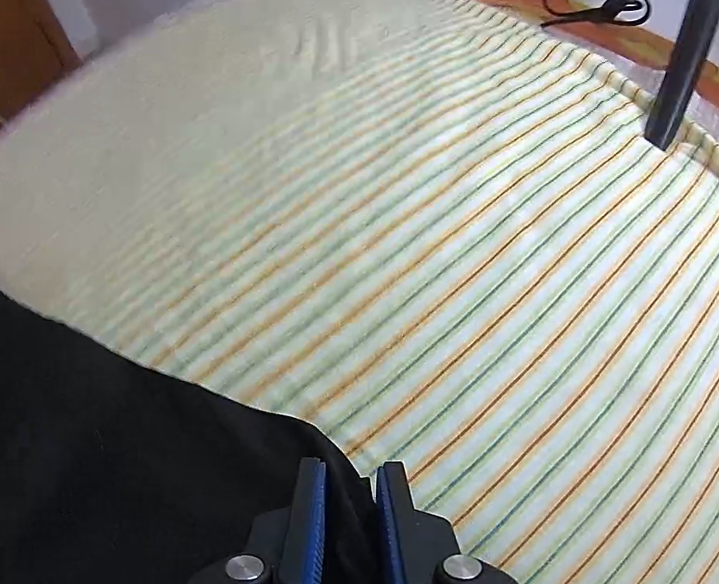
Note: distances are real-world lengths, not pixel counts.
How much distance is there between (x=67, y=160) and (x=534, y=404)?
0.260 m

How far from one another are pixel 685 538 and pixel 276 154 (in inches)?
7.75

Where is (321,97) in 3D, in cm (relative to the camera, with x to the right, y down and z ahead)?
(-1.7, -9.2, 20.8)

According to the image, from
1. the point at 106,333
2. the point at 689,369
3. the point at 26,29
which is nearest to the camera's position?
the point at 689,369

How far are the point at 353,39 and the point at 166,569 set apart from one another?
26.1cm

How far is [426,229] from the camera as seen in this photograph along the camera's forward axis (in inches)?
6.15

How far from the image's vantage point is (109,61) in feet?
0.985

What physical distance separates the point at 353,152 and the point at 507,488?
13.4 cm

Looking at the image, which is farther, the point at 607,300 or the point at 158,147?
the point at 158,147

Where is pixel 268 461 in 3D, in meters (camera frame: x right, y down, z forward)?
(-0.023, 0.042, 0.112)

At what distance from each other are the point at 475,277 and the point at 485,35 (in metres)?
0.167

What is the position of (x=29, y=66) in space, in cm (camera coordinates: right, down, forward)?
(-98.1, -74.4, 106.4)

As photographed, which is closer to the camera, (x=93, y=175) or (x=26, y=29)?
(x=93, y=175)

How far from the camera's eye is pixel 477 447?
0.378 feet

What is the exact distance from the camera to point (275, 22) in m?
0.274

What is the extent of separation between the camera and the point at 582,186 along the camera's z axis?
16.0cm

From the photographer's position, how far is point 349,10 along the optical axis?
0.267 metres

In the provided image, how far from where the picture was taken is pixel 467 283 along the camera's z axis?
14.3 cm

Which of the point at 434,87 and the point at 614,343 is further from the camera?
the point at 434,87

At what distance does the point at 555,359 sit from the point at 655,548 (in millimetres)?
62

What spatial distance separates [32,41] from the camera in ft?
3.385

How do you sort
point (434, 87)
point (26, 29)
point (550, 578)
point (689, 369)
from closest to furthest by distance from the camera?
point (550, 578)
point (689, 369)
point (434, 87)
point (26, 29)

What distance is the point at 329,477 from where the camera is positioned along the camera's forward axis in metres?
0.109
